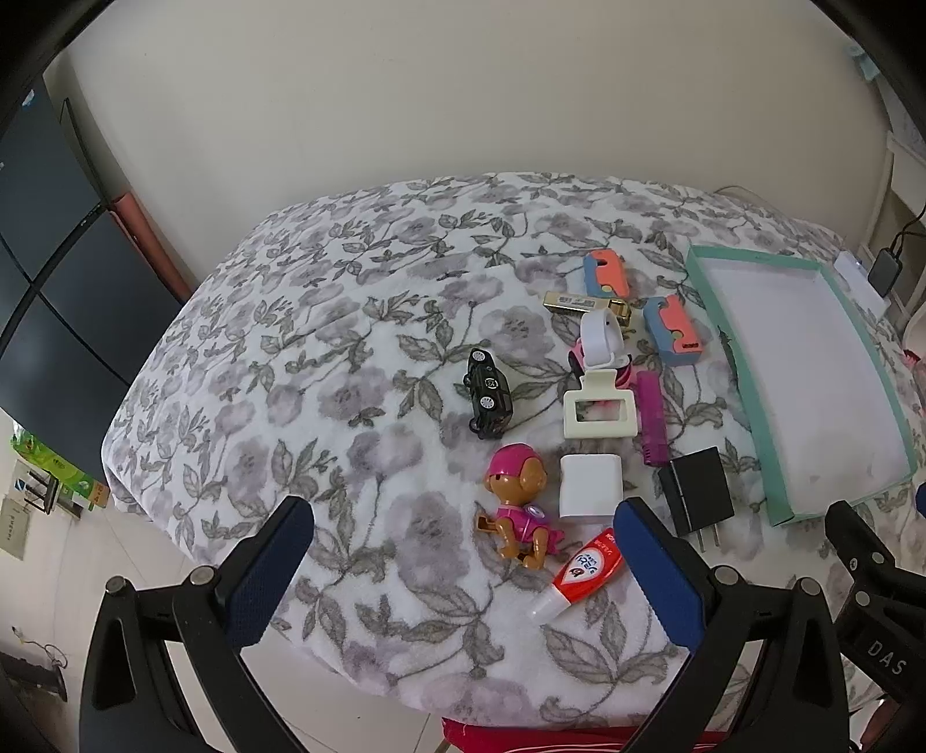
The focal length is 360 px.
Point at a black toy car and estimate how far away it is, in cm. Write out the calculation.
Position in the image: (489, 393)
Edges: (482, 348), (494, 438)
Size in pixels = √((494 − 482)² + (438 − 348)²) = 91 px
Real size ≈ 7.2 cm
Depth = focal length × real size / size in pixels = 360 × 7.2 / 91 = 28.5 cm
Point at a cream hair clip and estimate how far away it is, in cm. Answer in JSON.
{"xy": [601, 406], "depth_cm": 24.3}
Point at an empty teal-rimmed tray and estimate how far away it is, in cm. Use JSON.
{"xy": [753, 400], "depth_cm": 21.3}
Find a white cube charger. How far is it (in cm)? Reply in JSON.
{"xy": [591, 485], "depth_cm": 21.2}
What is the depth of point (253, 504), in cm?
28.3
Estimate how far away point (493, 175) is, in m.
0.53
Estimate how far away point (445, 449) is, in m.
0.28
